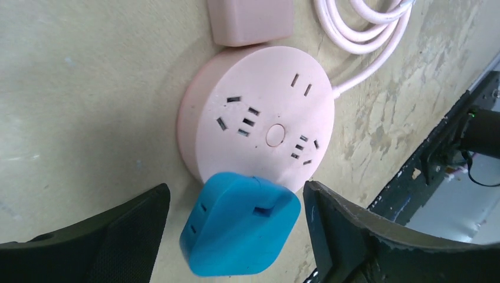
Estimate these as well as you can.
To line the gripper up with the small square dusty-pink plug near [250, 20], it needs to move 0.007 meters to the right.
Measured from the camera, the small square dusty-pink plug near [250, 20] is 0.123 meters away.
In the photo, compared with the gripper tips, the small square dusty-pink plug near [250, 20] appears higher.
